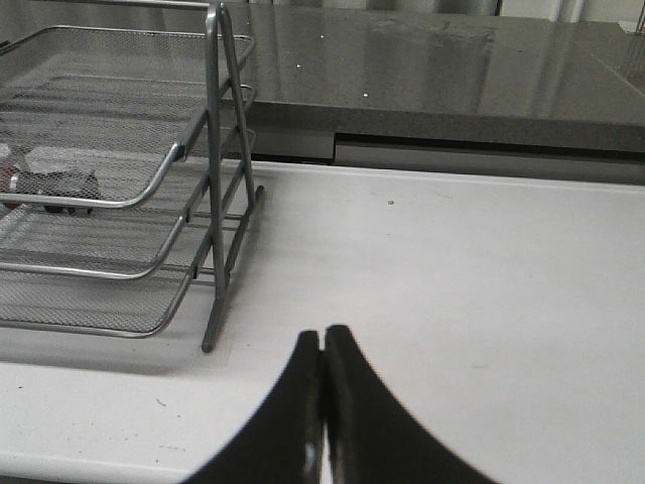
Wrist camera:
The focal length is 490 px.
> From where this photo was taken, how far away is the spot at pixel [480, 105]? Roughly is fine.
Roughly 0.69 meters
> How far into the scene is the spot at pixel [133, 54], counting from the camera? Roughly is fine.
Roughly 0.61 meters
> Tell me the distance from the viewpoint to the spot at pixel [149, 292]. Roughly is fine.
Roughly 0.49 meters
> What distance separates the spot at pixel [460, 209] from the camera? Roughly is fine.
Roughly 0.65 meters
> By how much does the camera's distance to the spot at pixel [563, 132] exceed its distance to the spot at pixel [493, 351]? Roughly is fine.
Roughly 0.21 meters
